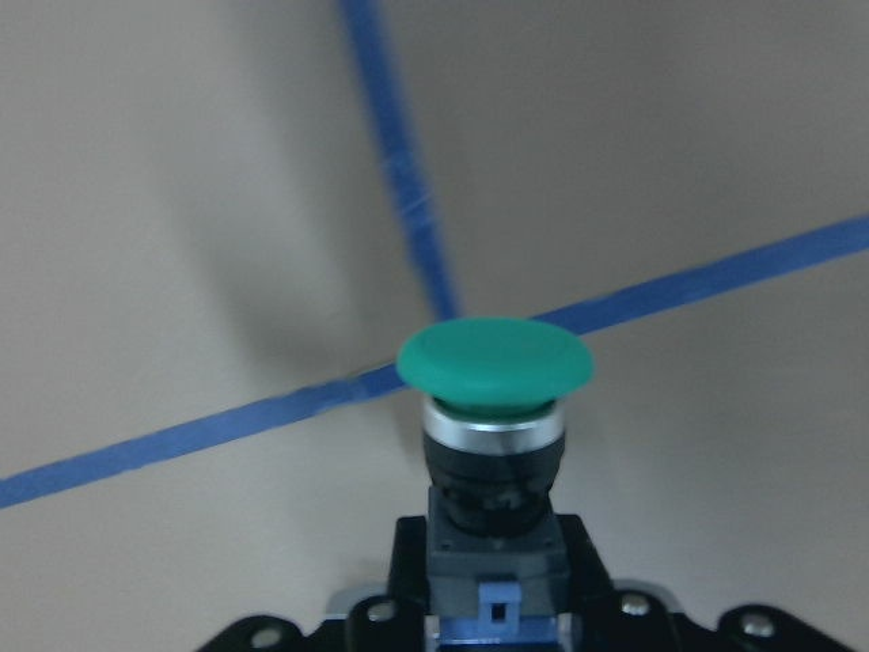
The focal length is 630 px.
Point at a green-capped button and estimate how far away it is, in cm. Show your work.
Position in the image: (494, 366)
Edge pixels: (397, 364), (594, 364)
Span in pixels = 594 − 397 = 197 px
True span ≈ 4.5 cm
Depth = focal length × true span ÷ span in pixels = 630 × 4.5 ÷ 197 = 14.4 cm
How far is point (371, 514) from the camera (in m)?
0.215
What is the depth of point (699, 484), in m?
0.209
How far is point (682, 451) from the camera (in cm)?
20.6
